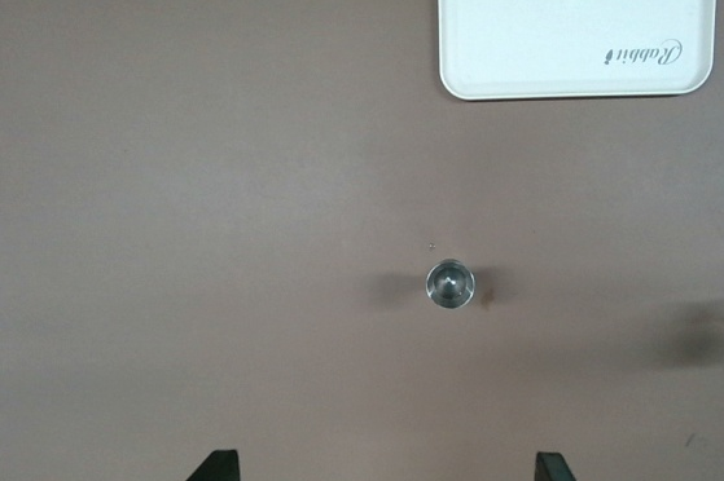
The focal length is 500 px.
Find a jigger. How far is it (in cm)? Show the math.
Pixel: (448, 283)
Edge pixels: (426, 284), (474, 284)
Span in the image = 474 - 426 = 48 px
Actual span ~ 5.5 cm
Depth = focal length * actual span / span in the image = 500 * 5.5 / 48 = 57.3 cm
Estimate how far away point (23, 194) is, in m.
0.61
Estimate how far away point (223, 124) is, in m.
0.59
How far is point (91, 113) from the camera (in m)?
0.59
